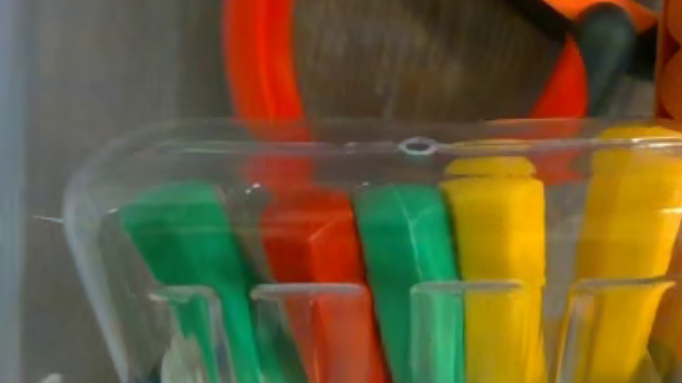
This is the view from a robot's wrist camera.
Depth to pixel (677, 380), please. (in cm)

7 cm or so.

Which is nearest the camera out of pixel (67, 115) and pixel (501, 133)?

That's pixel (501, 133).

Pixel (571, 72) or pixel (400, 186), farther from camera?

Pixel (571, 72), I'd say.

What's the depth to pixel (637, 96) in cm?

Around 11 cm.

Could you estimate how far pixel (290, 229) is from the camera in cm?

Around 6 cm.

